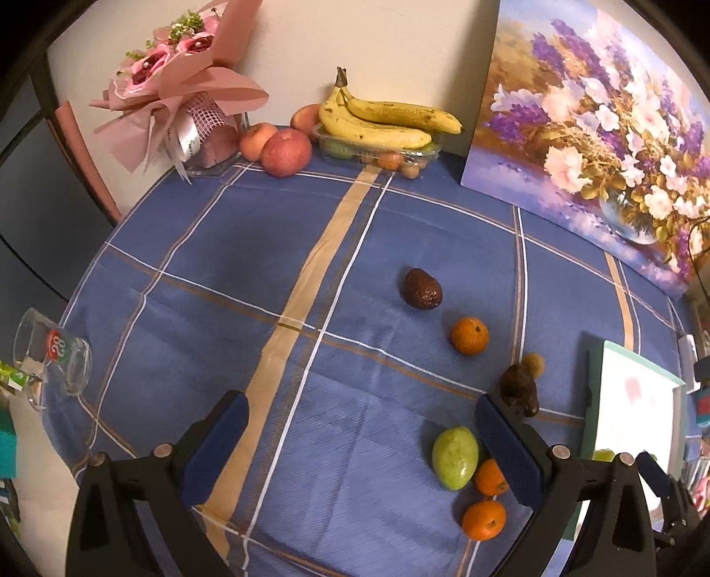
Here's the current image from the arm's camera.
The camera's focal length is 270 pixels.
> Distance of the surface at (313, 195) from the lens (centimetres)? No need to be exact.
34 centimetres
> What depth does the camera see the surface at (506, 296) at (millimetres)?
273 millimetres
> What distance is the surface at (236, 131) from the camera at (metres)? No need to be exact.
0.35 metres
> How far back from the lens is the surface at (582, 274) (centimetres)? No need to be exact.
29 centimetres
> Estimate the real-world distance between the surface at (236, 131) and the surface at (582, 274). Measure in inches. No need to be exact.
23 inches
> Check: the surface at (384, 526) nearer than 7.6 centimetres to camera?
no
